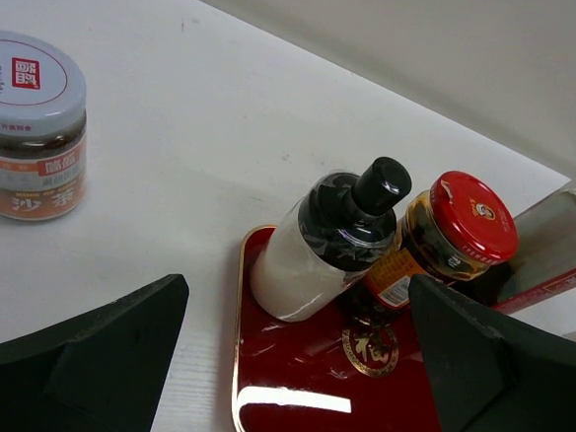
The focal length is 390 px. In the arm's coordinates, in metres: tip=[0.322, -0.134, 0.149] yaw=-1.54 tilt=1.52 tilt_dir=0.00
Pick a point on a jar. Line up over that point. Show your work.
Jar: at (42, 84)
Where the gripper would land: (202, 376)
Error right in the image ≈ -0.125 m
Error up in the image ≈ 0.102 m
Image right, in the arm's axes = (cos(yaw), sin(yaw)) = (cos(-1.54), sin(-1.54)) = (0.031, -1.000)
Image up, in the arm's axes = (-sin(yaw), cos(yaw)) = (1.000, 0.031)
Move = error right * image right + error up * image up = -0.125 * (0.031, -1.000) + 0.102 * (1.000, 0.031) = (0.098, 0.128) m
Target = tip + move = (0.322, -0.134) + (0.098, 0.128) = (0.420, -0.006) m
Length of the move = sqrt(0.098^2 + 0.128^2) = 0.161 m
Already lined up (within 0.02 m)? 0.161 >= 0.02, so no
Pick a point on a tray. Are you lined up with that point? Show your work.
Tray: at (325, 390)
Where the gripper would land: (202, 376)
Error right in the image ≈ 0.089 m
Error up in the image ≈ 0.002 m
Image right, in the arm's axes = (cos(yaw), sin(yaw)) = (cos(-1.54), sin(-1.54)) = (0.031, -1.000)
Image up, in the arm's axes = (-sin(yaw), cos(yaw)) = (1.000, 0.031)
Move = error right * image right + error up * image up = 0.089 * (0.031, -1.000) + 0.002 * (1.000, 0.031) = (0.005, -0.089) m
Target = tip + move = (0.322, -0.134) + (0.005, -0.089) = (0.327, -0.223) m
Length of the move = sqrt(0.005^2 + (-0.089)^2) = 0.089 m
Lined up (within 0.02 m)? 0.089 >= 0.02, so no
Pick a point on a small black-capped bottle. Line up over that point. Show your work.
Small black-capped bottle: at (338, 230)
Where the gripper would land: (202, 376)
Error right in the image ≈ 0.035 m
Error up in the image ≈ 0.053 m
Image right, in the arm's axes = (cos(yaw), sin(yaw)) = (cos(-1.54), sin(-1.54)) = (0.031, -1.000)
Image up, in the arm's axes = (-sin(yaw), cos(yaw)) = (1.000, 0.031)
Move = error right * image right + error up * image up = 0.035 * (0.031, -1.000) + 0.053 * (1.000, 0.031) = (0.054, -0.033) m
Target = tip + move = (0.322, -0.134) + (0.054, -0.033) = (0.376, -0.167) m
Length of the move = sqrt(0.054^2 + (-0.033)^2) = 0.063 m
Already lined up (within 0.02 m)? 0.063 >= 0.02, so no
